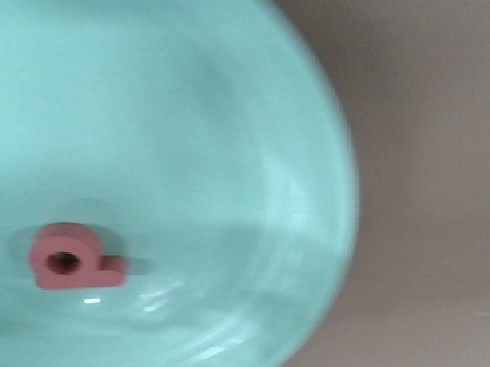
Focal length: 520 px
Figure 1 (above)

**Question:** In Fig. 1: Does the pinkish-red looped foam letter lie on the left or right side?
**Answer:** left

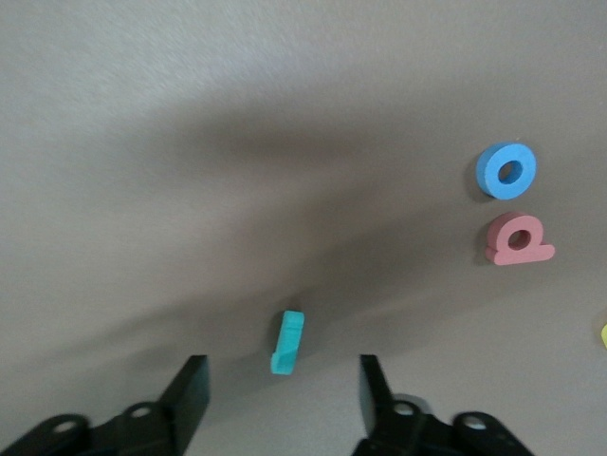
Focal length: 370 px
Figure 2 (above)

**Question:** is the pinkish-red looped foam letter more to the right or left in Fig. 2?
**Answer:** right

